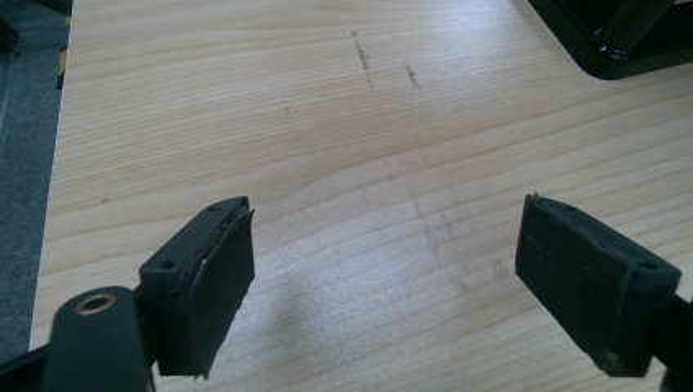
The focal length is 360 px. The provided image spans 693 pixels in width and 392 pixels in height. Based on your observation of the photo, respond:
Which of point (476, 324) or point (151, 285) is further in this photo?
point (476, 324)

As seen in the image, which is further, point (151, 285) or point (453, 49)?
point (453, 49)

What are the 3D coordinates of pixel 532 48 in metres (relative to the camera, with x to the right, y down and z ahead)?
(0.097, -0.077, 0.184)

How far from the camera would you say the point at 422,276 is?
131 millimetres

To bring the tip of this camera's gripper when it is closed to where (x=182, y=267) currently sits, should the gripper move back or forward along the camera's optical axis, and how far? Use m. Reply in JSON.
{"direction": "back", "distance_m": 0.048}

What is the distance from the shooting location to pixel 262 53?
18.6cm

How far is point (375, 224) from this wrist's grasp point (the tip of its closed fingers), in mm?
28

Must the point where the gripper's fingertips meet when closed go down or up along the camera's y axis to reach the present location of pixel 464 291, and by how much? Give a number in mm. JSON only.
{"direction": "down", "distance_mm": 27}

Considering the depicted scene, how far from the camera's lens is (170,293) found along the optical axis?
6.5cm

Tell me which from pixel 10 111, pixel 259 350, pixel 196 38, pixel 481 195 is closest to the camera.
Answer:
pixel 259 350

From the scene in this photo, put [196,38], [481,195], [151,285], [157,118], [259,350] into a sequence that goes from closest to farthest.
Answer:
[151,285] → [259,350] → [481,195] → [157,118] → [196,38]

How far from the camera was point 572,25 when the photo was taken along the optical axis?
176mm

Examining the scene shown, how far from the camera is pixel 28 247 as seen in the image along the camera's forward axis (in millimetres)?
767

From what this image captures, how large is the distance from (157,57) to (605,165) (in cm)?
22.2

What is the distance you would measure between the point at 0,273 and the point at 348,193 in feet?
3.139

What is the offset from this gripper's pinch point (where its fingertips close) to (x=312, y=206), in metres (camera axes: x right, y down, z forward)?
(-0.023, -0.003, 0.032)

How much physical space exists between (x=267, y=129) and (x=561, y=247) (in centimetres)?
12.9

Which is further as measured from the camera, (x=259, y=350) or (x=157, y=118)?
(x=157, y=118)

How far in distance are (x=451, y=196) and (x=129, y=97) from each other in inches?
6.31

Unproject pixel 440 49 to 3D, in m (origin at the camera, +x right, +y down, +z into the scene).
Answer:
(0.049, -0.077, 0.185)

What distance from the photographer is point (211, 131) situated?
0.537ft

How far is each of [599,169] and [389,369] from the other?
12.1cm

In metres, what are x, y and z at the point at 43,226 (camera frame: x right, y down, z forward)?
(-0.680, 0.067, 0.788)

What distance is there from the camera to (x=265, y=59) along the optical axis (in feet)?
0.603

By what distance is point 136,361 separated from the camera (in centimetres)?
5.1

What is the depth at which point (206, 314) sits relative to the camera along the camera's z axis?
0.071 metres

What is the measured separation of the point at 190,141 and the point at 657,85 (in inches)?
8.81
